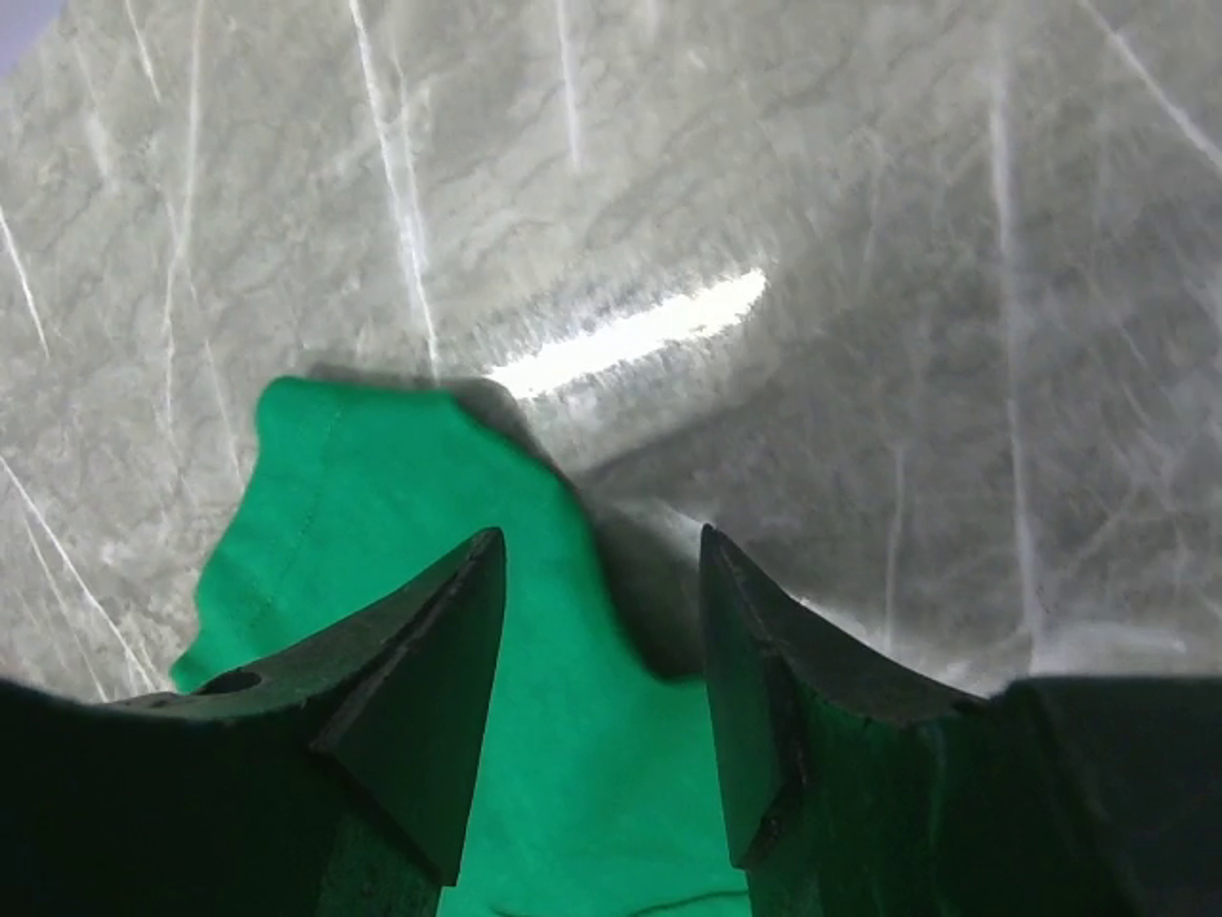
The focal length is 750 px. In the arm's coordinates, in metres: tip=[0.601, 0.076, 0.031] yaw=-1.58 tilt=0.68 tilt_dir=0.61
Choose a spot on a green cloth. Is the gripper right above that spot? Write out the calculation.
Green cloth: pixel (596, 812)
Where the gripper would land: (623, 527)
Offset right in the picture ≈ -0.008 m
Offset up in the picture ≈ -0.080 m
Picture right, in the arm's axes = (cos(yaw), sin(yaw)) = (cos(-1.58), sin(-1.58)) = (-0.009, -1.000)
Picture up, in the arm's axes = (-sin(yaw), cos(yaw)) = (1.000, -0.009)
Move = offset right * picture right + offset up * picture up = -0.008 * (-0.009, -1.000) + (-0.080) * (1.000, -0.009) = (-0.080, 0.009) m
Goal = tip + move = (0.601, 0.076) + (-0.080, 0.009) = (0.521, 0.085) m
Length of the move = sqrt((-0.080)^2 + 0.009^2) = 0.081 m
Lined up (within 0.02 m)? 0.081 >= 0.02, so no
